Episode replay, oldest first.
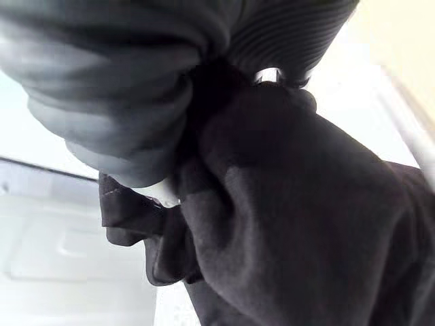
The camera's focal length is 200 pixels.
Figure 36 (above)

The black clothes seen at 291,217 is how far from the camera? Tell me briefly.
2.2 inches.
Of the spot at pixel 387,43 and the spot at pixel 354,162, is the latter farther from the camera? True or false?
false
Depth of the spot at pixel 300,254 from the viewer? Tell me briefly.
It's about 2.1 inches away.
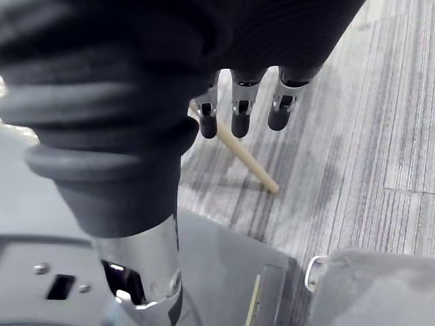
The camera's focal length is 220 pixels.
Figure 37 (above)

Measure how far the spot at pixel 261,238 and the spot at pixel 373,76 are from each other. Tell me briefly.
Roughly 19.4 inches in a straight line.
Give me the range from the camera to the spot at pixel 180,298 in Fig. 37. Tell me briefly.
Approximately 3.4 inches.
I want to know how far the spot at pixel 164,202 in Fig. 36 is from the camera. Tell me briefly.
Depth: 3.1 inches.
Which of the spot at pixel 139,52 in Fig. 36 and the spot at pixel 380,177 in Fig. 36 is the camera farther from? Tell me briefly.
The farther one is the spot at pixel 380,177 in Fig. 36.
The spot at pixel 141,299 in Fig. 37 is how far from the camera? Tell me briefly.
About 2.8 inches.
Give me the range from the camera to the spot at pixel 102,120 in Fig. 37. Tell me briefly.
1.7 inches, roughly.
